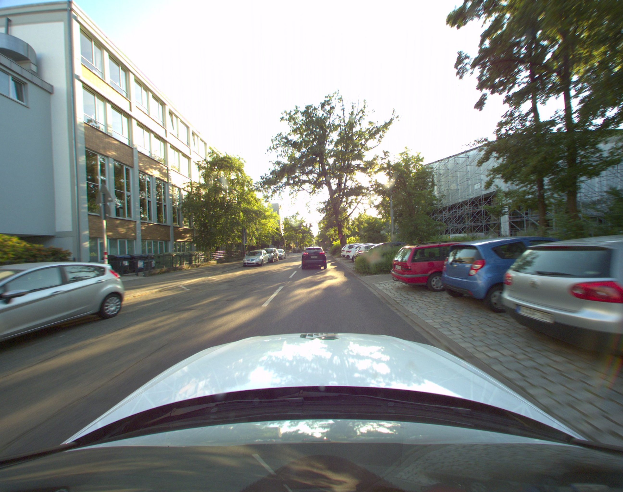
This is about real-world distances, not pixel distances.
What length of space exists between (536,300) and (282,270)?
13.3m

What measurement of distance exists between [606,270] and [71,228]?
2289 cm

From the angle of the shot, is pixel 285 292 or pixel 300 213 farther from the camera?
pixel 300 213

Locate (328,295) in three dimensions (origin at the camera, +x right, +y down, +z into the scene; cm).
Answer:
(39, 155, 719)

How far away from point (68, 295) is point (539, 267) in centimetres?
853

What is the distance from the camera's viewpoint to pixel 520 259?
12.3 ft

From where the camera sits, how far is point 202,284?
37.3 feet

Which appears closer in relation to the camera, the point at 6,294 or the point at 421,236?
the point at 6,294

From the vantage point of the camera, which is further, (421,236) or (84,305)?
(421,236)

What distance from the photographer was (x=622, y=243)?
2727 millimetres

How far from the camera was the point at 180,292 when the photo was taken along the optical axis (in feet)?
30.7

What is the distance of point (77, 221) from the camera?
15.1 meters

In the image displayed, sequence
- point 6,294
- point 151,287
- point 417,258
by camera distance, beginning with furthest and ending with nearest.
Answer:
1. point 151,287
2. point 417,258
3. point 6,294

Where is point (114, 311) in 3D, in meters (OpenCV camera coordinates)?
(-5.13, 1.69, 5.93)

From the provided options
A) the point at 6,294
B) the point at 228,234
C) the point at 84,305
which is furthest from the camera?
the point at 228,234

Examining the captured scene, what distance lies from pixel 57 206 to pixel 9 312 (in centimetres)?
1654

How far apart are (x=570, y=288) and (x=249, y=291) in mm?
7917

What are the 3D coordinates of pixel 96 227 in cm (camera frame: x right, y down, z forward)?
(-1521, -118, 1616)

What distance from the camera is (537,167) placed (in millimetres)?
7211

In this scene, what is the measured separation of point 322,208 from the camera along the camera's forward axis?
3074 centimetres

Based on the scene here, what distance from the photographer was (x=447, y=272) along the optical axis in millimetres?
5925

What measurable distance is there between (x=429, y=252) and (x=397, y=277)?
1.29 meters

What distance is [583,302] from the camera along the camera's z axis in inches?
106
